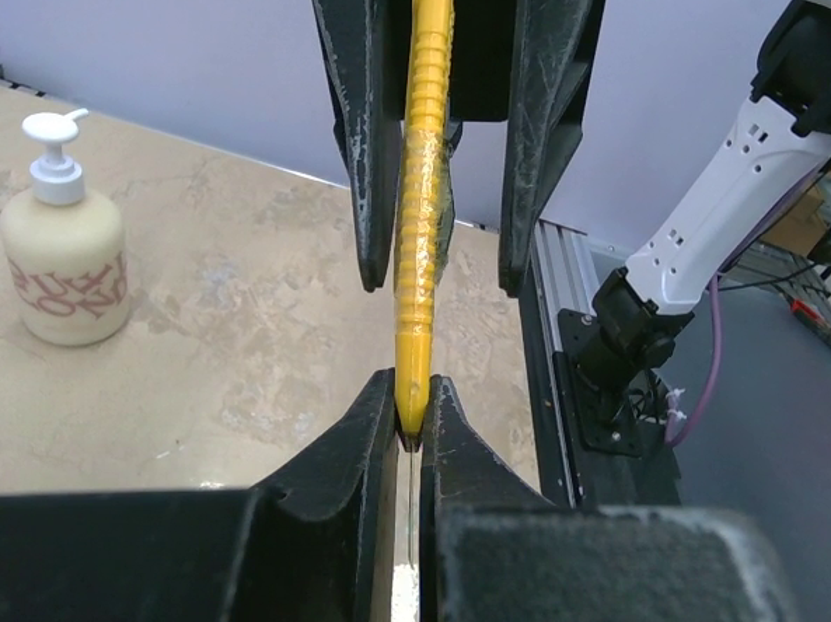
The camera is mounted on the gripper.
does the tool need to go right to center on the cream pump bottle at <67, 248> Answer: No.
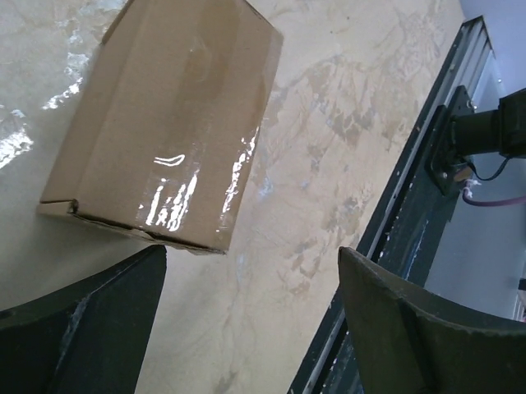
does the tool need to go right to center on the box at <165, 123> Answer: No.
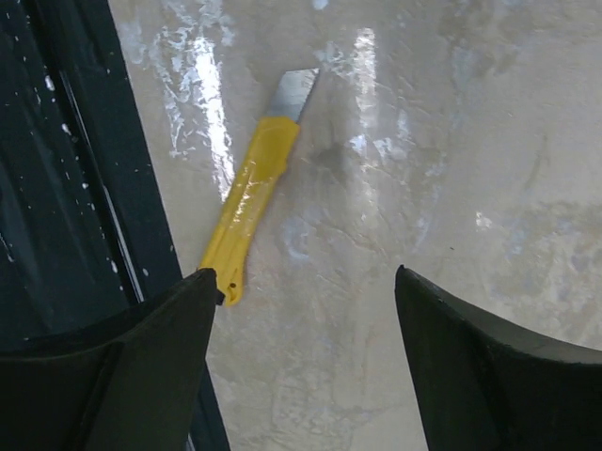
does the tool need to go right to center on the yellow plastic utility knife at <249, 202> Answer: No.
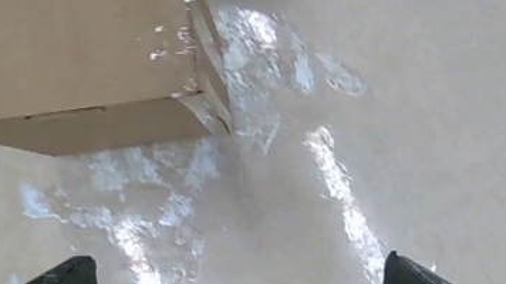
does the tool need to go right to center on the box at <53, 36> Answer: No.
